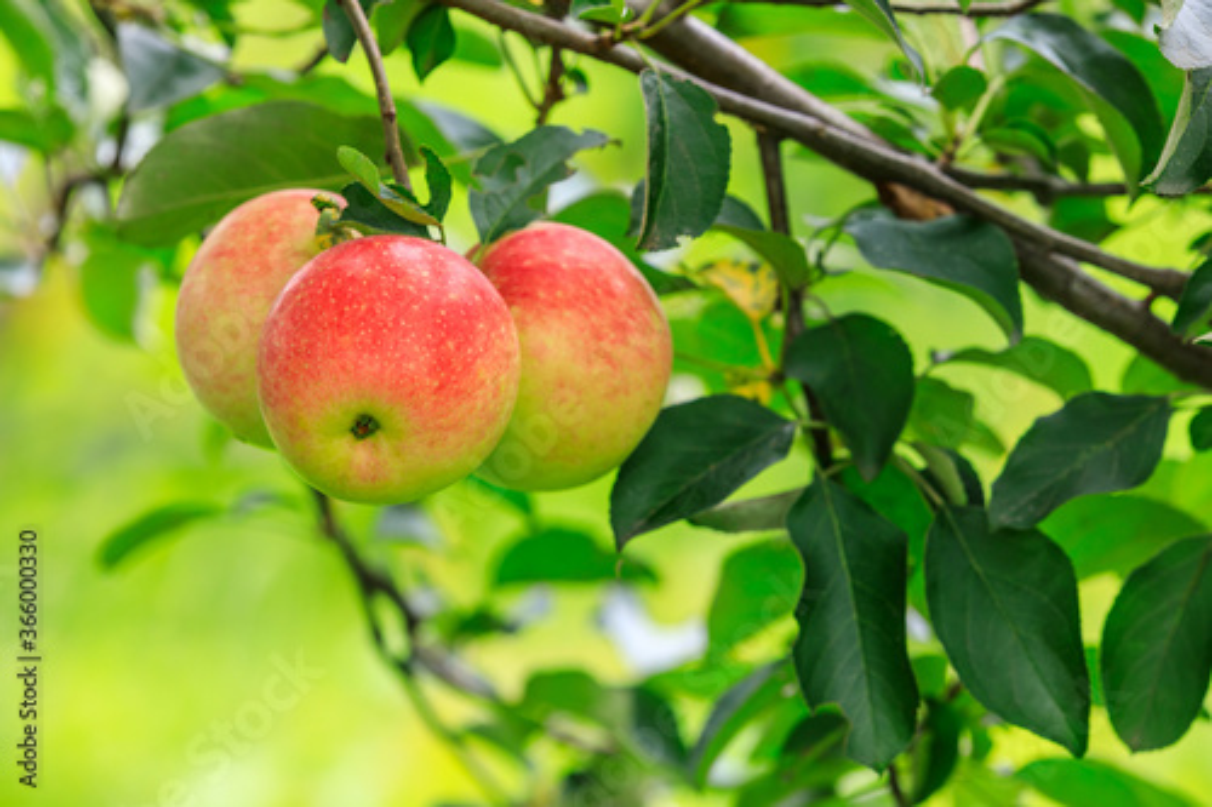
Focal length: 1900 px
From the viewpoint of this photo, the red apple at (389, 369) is 491 mm away.
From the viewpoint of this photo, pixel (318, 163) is 591 mm away.
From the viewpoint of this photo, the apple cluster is 494 mm away.
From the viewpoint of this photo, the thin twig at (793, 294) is 647 mm away.
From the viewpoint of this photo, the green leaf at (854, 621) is 565 mm away.
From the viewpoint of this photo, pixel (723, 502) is 590 mm away.
